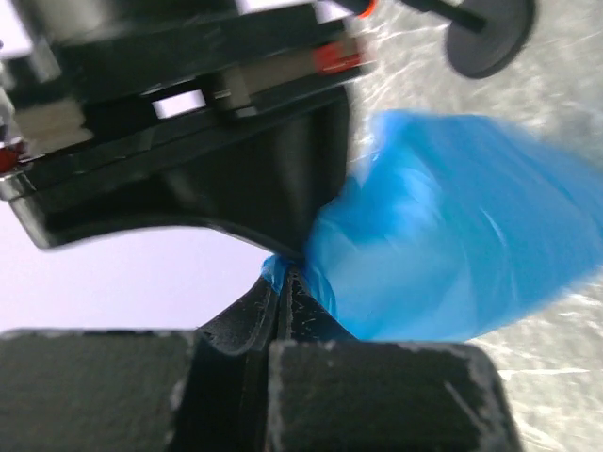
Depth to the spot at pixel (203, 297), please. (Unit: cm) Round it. That's 60 cm.
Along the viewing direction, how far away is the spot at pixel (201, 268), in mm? 616 mm, roughly.
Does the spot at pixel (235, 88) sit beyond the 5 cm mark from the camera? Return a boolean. True
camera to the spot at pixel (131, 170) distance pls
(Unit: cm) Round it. About 8 cm from the camera.
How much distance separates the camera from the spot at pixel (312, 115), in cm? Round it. About 12 cm from the camera.
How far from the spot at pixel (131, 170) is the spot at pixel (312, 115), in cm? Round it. My estimate is 6 cm.
